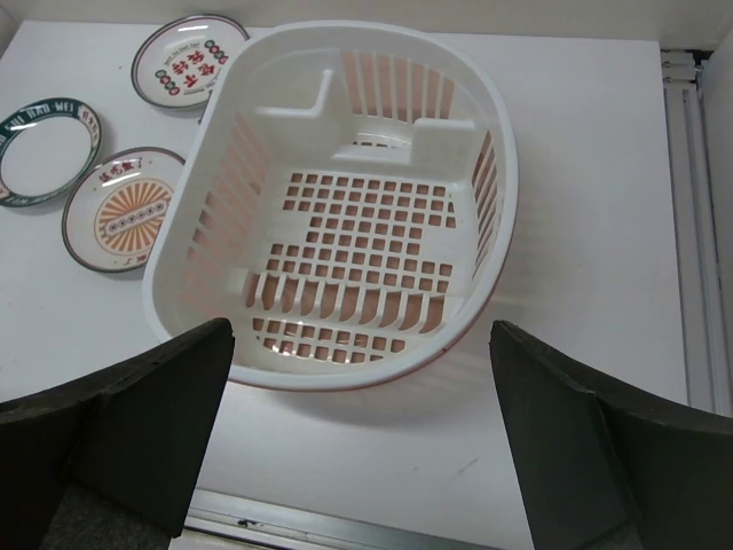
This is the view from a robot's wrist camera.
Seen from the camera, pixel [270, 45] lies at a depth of 0.518 metres.
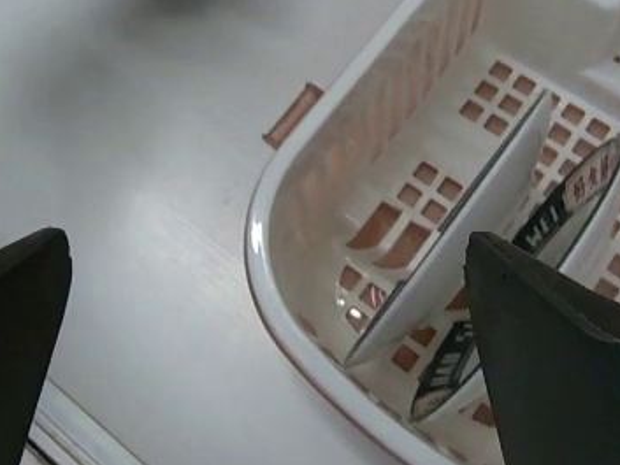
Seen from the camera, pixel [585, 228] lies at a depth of 0.315 metres.
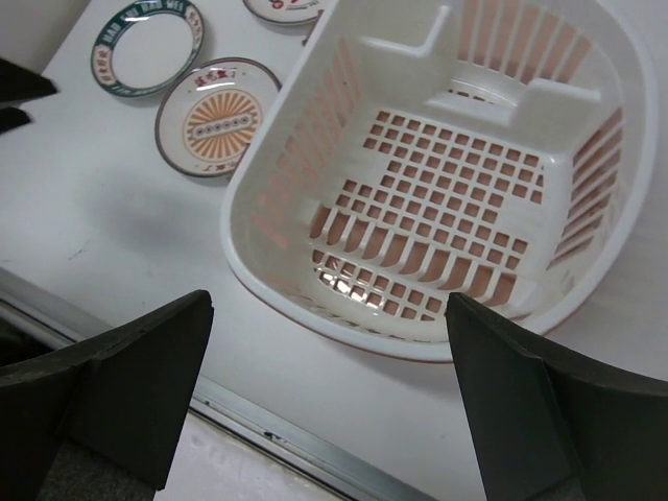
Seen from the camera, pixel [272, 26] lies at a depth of 0.642 metres.
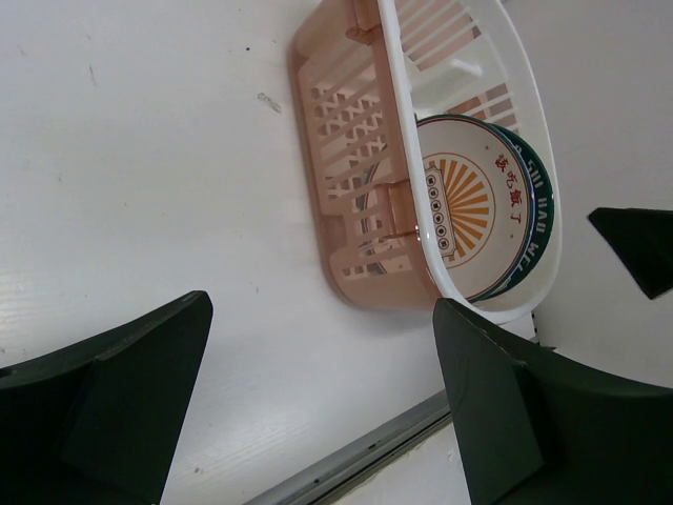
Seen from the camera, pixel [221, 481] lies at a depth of 0.350 metres.
